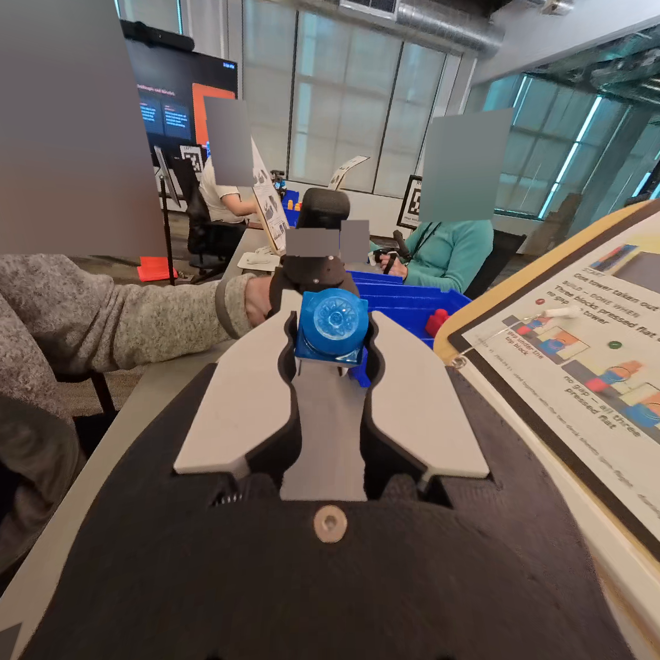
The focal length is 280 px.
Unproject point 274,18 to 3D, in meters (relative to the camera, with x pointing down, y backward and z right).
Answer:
(-4.071, -3.617, -0.725)

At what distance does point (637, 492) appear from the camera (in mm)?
134

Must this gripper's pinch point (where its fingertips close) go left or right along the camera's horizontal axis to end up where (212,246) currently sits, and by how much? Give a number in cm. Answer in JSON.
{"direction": "left", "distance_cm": 91.3}

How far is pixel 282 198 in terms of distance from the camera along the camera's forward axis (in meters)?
2.296

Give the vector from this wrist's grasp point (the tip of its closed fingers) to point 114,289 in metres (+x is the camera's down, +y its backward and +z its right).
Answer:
(-0.051, -0.258, -0.313)

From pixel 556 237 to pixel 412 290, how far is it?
5826mm

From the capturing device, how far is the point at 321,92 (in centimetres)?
410.0

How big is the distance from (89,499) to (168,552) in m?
0.311

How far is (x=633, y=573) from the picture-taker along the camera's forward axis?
10.8cm

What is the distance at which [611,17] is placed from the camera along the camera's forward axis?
2.440 meters

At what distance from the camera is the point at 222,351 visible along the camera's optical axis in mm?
474

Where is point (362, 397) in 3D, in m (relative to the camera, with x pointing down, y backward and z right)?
(0.104, -0.429, 0.050)

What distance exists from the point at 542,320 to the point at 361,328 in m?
0.194

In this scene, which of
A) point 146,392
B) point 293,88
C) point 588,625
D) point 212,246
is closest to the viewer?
point 588,625

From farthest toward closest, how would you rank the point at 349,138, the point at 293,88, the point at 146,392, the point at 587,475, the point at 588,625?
1. the point at 349,138
2. the point at 293,88
3. the point at 146,392
4. the point at 587,475
5. the point at 588,625

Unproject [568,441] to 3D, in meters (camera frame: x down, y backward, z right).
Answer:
(0.066, -0.163, 0.140)

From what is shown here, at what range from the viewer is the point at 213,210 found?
6.725 ft

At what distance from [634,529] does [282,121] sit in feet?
17.337

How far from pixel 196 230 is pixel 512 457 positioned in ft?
7.712

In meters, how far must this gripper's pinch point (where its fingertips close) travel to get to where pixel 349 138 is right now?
5.309

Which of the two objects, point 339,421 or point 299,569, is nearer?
point 299,569

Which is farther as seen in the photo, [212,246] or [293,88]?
[293,88]

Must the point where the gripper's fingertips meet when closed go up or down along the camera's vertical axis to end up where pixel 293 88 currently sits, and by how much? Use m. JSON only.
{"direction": "up", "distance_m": 3.504}

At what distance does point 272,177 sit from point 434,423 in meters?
3.138

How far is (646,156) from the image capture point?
164.66 inches

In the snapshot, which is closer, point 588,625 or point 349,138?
point 588,625

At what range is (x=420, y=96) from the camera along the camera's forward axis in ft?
14.113
